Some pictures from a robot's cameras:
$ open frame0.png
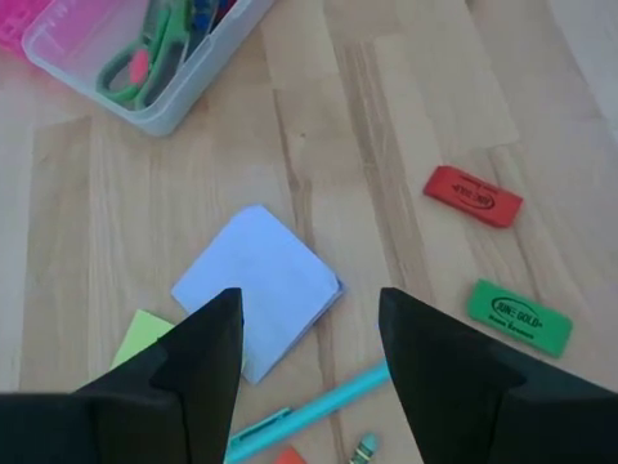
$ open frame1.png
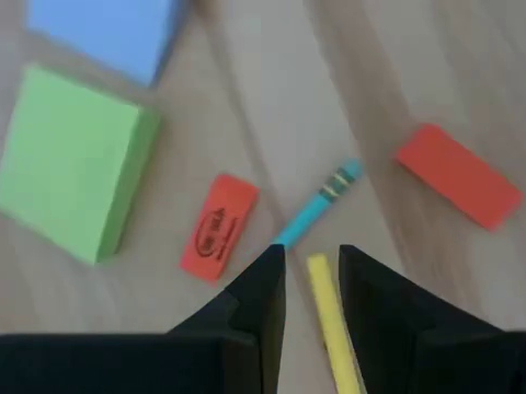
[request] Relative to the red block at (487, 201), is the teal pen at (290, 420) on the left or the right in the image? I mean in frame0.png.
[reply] left
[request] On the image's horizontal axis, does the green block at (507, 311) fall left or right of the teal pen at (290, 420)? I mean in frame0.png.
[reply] right
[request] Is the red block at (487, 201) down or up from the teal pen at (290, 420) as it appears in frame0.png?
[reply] up
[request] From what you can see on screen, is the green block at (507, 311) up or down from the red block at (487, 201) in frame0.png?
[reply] down
